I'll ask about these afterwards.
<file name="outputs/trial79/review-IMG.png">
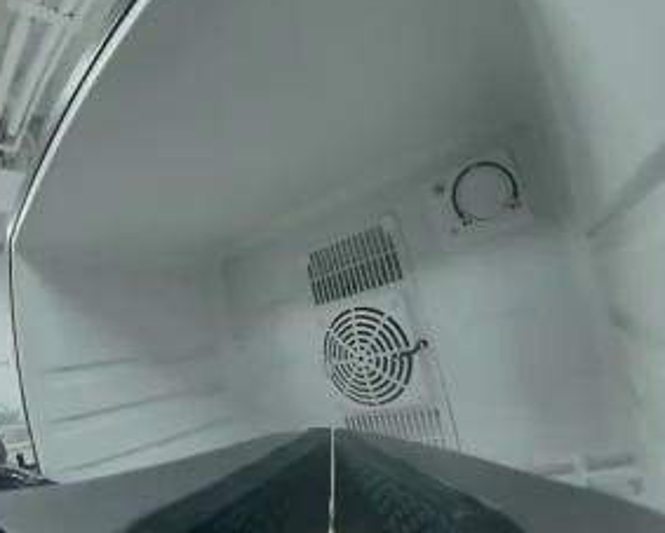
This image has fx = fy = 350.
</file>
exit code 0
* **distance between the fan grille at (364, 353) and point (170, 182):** 0.187 m
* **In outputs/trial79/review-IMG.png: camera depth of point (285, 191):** 0.262 m
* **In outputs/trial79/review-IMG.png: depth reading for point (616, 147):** 0.072 m
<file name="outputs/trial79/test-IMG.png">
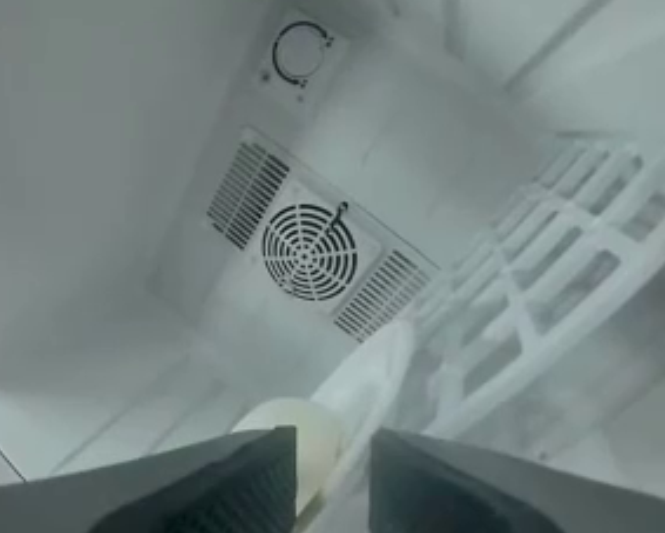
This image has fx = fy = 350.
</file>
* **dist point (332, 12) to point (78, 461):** 0.375 m
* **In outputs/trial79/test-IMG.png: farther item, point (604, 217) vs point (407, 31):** point (407, 31)
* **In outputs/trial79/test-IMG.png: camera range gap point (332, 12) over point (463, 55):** 0.046 m
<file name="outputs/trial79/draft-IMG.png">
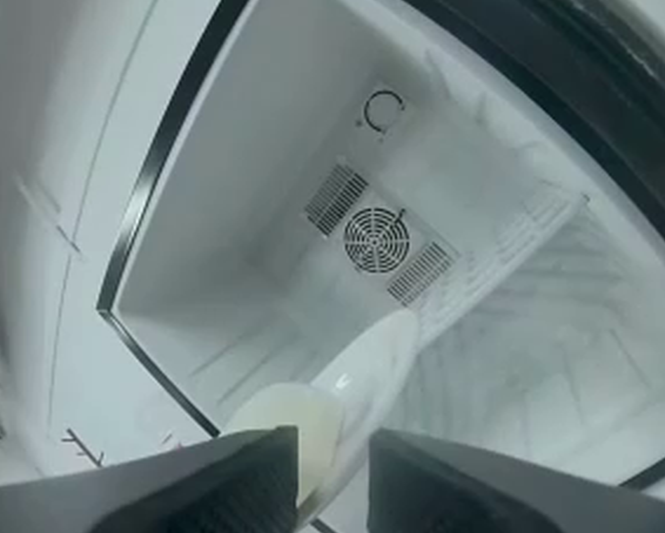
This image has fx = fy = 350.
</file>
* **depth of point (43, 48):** 1.160 m
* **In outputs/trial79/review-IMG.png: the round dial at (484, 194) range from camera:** 0.228 m
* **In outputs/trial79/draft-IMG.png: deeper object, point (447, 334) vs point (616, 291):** point (447, 334)
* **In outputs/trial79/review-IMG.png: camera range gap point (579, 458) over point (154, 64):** 0.059 m
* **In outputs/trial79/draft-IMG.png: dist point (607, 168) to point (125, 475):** 0.221 m
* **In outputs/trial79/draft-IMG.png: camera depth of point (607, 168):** 0.145 m
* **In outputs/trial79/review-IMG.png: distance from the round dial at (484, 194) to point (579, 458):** 0.184 m
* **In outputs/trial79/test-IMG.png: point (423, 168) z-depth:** 0.234 m
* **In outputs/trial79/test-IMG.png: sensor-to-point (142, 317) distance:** 0.339 m
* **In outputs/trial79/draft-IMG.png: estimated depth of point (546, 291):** 0.366 m
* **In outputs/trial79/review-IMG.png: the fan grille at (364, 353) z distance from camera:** 0.272 m
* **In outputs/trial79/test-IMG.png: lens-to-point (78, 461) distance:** 0.217 m
